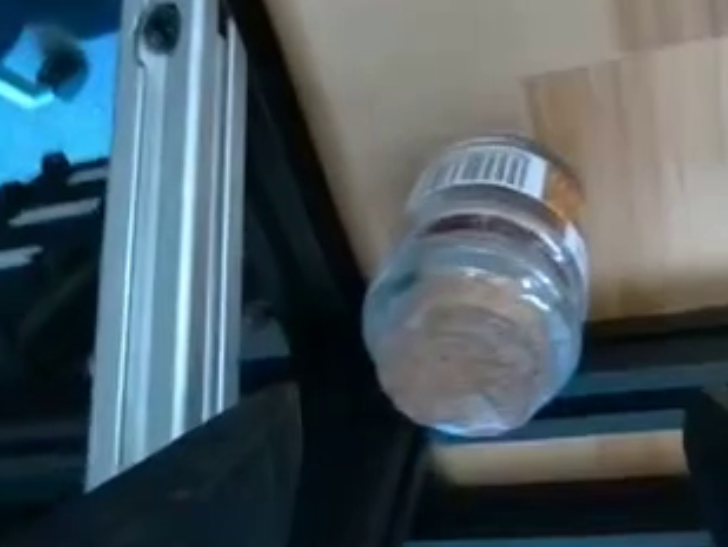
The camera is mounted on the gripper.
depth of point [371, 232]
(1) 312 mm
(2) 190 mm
2
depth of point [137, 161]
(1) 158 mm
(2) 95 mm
1
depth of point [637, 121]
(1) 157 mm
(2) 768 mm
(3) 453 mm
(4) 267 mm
1
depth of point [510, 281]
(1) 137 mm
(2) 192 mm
1
